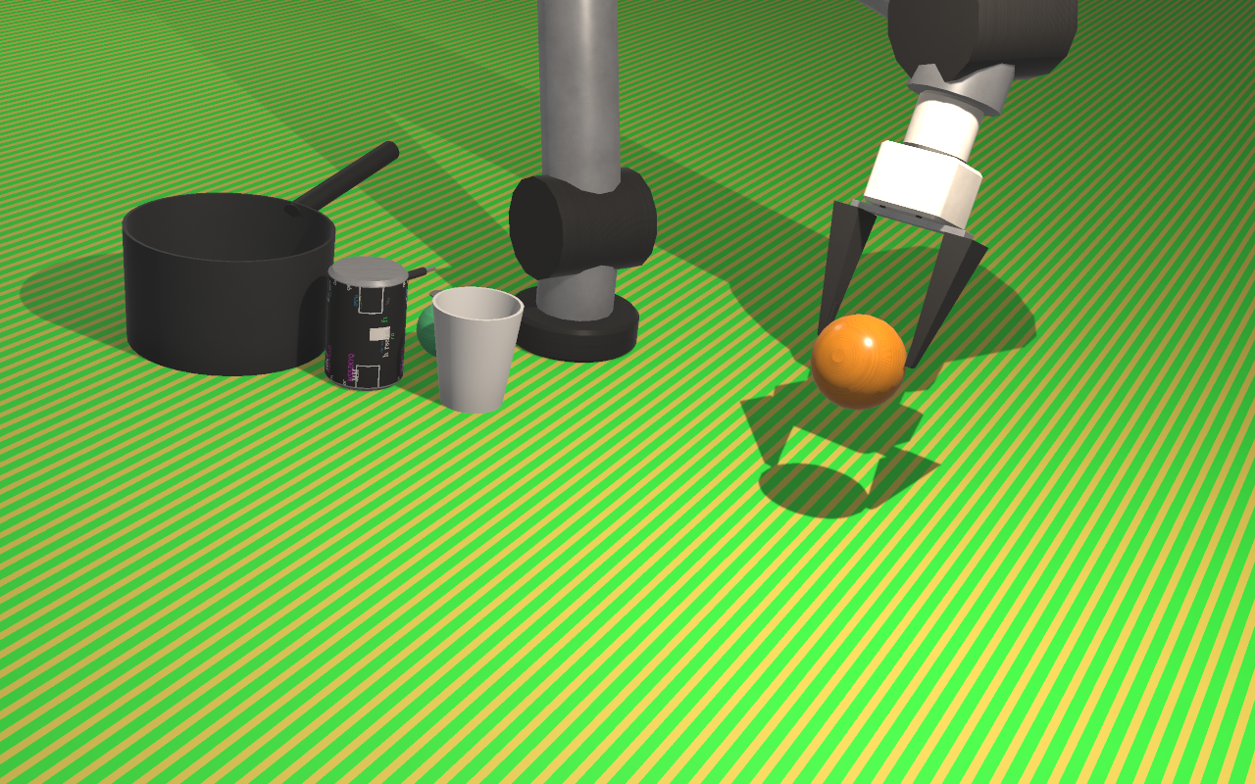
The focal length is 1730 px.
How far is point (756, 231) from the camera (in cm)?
217.8
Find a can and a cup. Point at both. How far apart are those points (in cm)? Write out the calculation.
Can: at (366, 322), depth: about 159.0 cm
Cup: at (475, 346), depth: about 156.4 cm
Offset in the image plane: about 10.5 cm
Depth offset = 159.0 - 156.4 = 2.6 cm
Straight-line distance = sqrt(offset in the image plane^2 + depth offset^2) = sqrt(10.5^2 + 2.6^2) = 10.8 cm
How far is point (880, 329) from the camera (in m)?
1.391
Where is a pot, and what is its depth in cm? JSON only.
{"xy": [234, 296], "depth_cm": 158.7}
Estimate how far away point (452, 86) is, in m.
2.674
